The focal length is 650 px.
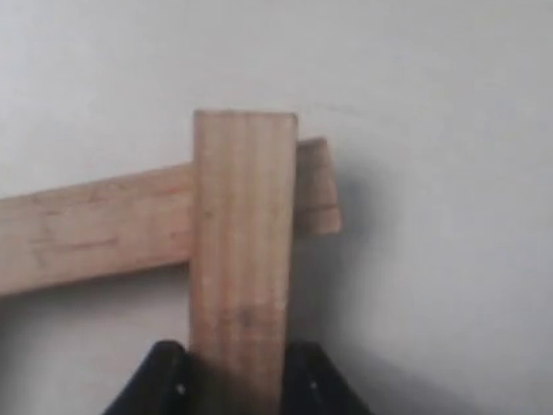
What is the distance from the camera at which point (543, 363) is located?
13.7 centimetres

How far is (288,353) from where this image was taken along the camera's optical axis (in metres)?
0.107

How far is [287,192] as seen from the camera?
0.100 meters

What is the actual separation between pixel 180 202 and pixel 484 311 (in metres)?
0.070

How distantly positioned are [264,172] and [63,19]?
0.235 ft

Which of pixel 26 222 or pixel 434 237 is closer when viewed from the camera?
pixel 26 222

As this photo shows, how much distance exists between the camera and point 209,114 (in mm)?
99

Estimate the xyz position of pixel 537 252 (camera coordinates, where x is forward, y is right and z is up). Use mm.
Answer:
(137, 54, -9)

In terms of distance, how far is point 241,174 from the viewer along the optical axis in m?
0.100

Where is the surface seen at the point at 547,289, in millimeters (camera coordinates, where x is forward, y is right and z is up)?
(137, 55, -17)

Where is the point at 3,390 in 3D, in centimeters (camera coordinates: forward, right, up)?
(13.7, -5.9, -3.9)

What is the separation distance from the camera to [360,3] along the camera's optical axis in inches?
5.53

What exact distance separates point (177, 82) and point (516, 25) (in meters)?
0.072

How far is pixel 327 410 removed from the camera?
0.281 ft

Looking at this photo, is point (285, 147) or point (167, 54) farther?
point (167, 54)

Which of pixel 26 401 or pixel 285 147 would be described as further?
pixel 26 401

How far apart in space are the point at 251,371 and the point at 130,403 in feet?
0.076

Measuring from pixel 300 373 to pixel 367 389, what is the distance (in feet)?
0.140

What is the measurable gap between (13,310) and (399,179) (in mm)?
87

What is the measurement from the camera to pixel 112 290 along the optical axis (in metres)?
0.136

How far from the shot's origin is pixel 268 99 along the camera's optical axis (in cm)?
14.0
